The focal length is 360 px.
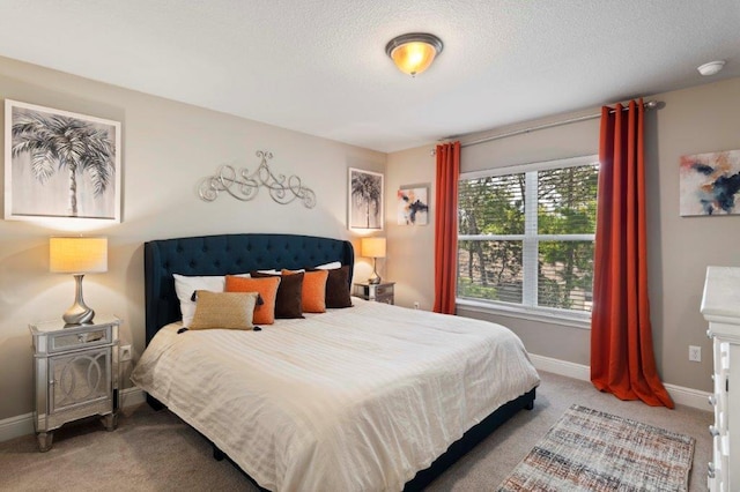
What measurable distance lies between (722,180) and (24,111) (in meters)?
5.03

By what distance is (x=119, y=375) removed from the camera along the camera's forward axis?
9.23ft

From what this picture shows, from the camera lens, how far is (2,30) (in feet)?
6.95

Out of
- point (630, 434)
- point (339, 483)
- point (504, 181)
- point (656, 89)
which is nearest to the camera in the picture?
point (339, 483)

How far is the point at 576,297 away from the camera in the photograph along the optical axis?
3.53 meters

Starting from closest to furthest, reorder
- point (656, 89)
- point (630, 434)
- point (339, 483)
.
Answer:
point (339, 483) → point (630, 434) → point (656, 89)

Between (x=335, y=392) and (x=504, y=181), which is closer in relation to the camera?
(x=335, y=392)

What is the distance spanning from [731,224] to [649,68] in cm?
133

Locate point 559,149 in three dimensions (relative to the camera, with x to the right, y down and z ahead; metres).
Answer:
(1.86, -0.95, 3.57)

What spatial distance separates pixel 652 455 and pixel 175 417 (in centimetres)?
322

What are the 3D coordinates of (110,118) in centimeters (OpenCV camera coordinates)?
(-202, -100, 282)

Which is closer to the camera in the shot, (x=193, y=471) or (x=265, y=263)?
(x=193, y=471)

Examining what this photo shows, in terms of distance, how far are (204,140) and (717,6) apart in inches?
144

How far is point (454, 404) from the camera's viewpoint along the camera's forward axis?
2.05 meters

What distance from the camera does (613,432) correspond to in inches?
97.8

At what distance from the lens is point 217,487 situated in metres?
1.94

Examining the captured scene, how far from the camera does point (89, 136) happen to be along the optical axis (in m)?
2.71

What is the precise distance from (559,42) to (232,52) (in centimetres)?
206

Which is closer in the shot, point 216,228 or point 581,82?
point 581,82

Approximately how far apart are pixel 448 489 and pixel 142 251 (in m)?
2.82

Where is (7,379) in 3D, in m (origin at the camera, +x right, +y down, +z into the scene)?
(-2.45, 0.90, 2.45)

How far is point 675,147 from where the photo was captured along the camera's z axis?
294 centimetres

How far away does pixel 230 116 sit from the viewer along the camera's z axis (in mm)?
3514
